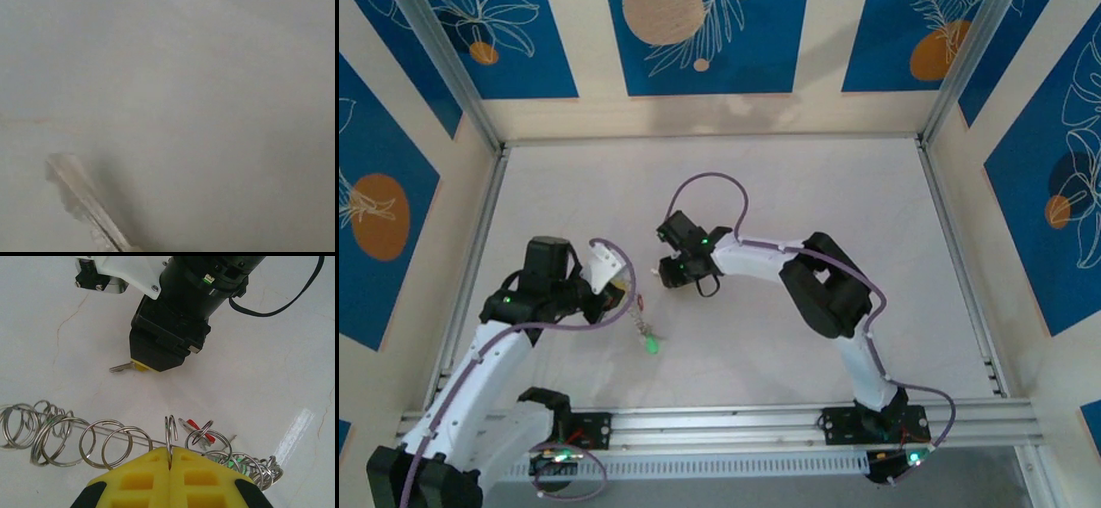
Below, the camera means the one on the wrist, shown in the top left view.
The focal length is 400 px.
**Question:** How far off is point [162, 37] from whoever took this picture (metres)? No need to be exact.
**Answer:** 0.10 m.

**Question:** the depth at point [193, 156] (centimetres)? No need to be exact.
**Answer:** 10 cm.

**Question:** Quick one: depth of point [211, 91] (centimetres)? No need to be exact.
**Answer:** 10 cm.

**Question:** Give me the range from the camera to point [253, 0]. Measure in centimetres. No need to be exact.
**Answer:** 9 cm.

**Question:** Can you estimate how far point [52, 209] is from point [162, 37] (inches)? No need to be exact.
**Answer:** 2 in.

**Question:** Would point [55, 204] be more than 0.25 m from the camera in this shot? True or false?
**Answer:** False.

